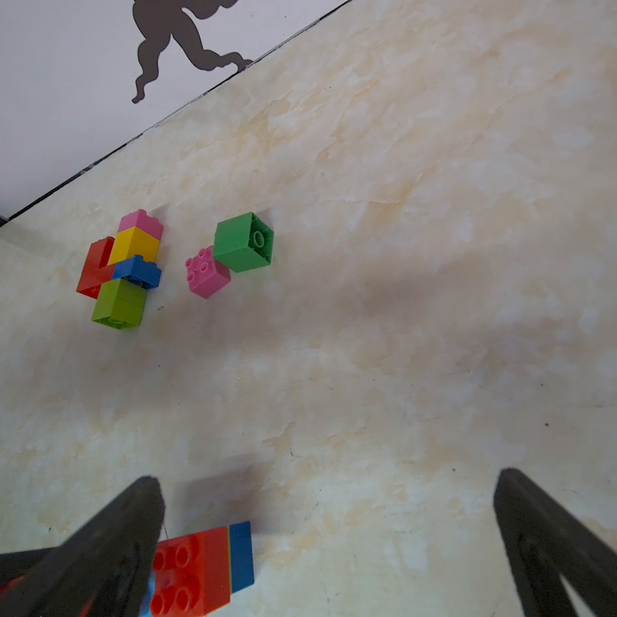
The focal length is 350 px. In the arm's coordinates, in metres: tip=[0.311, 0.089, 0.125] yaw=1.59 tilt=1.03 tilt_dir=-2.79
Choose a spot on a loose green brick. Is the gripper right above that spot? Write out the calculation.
Loose green brick: pixel (242, 242)
Going straight down, the gripper lands at: (431, 493)
Gap right in the picture ≈ -0.120 m
Gap up in the picture ≈ 0.166 m
Picture right, in the arm's axes = (cos(yaw), sin(yaw)) = (cos(1.59), sin(1.59)) = (-0.019, 1.000)
Picture up, in the arm's axes = (-sin(yaw), cos(yaw)) = (-1.000, -0.019)
Move = gap right * picture right + gap up * picture up = -0.120 * (-0.019, 1.000) + 0.166 * (-1.000, -0.019) = (-0.164, -0.123) m
New position = tip + move = (0.311, 0.089) + (-0.164, -0.123) = (0.147, -0.034) m
Distance to move = sqrt((-0.164)^2 + (-0.123)^2) = 0.205 m
Lined up (within 0.02 m)? 0.205 >= 0.02, so no
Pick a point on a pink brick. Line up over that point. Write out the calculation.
Pink brick: pixel (209, 271)
Going straight down, the gripper lands at: (431, 493)
Gap right in the picture ≈ -0.165 m
Gap up in the picture ≈ 0.159 m
Picture right, in the arm's axes = (cos(yaw), sin(yaw)) = (cos(1.59), sin(1.59)) = (-0.019, 1.000)
Picture up, in the arm's axes = (-sin(yaw), cos(yaw)) = (-1.000, -0.019)
Move = gap right * picture right + gap up * picture up = -0.165 * (-0.019, 1.000) + 0.159 * (-1.000, -0.019) = (-0.156, -0.168) m
New position = tip + move = (0.311, 0.089) + (-0.156, -0.168) = (0.155, -0.079) m
Distance to move = sqrt((-0.156)^2 + (-0.168)^2) = 0.229 m
Lined up before the move (within 0.02 m)? 0.229 >= 0.02, so no
